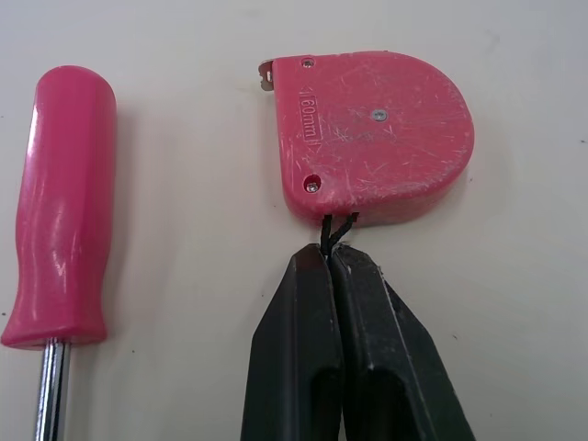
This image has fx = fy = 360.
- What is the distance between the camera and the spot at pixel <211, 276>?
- 0.106 metres
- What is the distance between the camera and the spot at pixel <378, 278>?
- 0.077 metres
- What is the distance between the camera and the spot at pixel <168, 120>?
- 0.130 metres
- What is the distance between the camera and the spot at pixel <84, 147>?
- 0.105 metres
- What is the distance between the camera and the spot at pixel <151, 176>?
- 0.121 metres
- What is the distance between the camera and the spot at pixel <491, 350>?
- 0.096 metres
